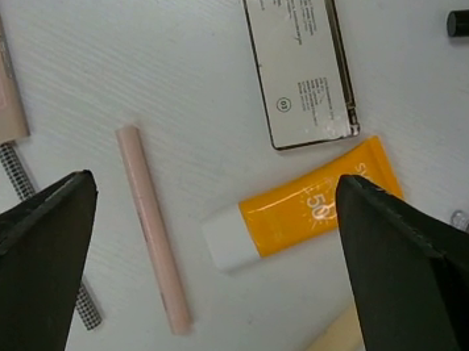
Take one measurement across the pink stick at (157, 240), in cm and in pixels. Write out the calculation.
Actual span ~ 13.1 cm
Endpoints: (125, 125), (184, 334)
Span in the image = sqrt((184 - 125)**2 + (334 - 125)**2) = 217 px
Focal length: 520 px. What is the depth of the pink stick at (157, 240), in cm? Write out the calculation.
Depth = focal length * actual span / span in the image = 520 * 13.1 / 217 = 31.4 cm
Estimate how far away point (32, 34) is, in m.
0.327
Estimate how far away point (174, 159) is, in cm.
31.8
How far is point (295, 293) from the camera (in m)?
0.311
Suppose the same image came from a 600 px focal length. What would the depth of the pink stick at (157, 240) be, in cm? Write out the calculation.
Depth = focal length * actual span / span in the image = 600 * 13.1 / 217 = 36.2 cm
